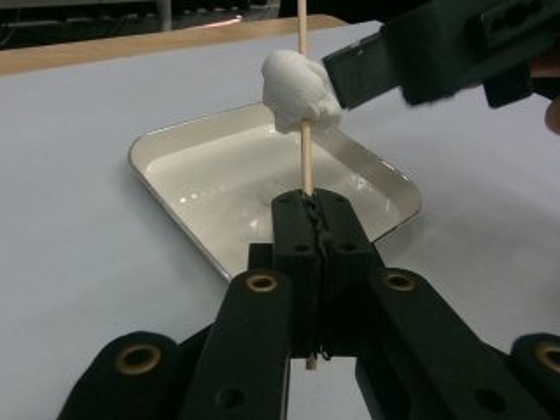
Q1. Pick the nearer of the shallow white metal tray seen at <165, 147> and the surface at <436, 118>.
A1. shallow white metal tray seen at <165, 147>

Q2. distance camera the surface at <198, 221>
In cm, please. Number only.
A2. 22.4

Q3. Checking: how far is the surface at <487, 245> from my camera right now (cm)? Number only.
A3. 25.5

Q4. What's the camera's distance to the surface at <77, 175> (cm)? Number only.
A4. 23.7

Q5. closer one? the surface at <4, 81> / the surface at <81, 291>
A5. surface at <81, 291>

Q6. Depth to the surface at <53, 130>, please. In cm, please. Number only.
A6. 26.6

